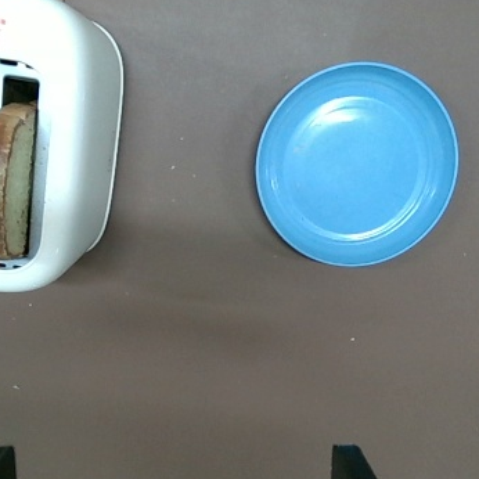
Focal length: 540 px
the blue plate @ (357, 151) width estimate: 7.7 in.
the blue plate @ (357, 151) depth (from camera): 21.0 in.
